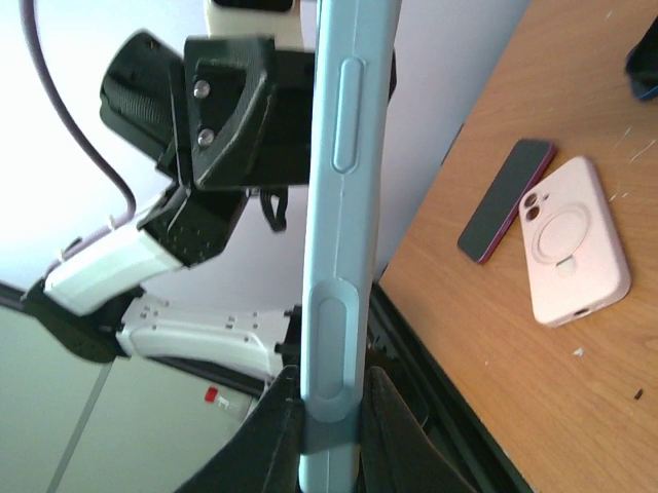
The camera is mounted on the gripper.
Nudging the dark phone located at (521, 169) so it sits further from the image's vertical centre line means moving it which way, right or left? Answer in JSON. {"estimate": "right"}
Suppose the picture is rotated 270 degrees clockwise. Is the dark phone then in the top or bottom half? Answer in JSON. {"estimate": "top"}
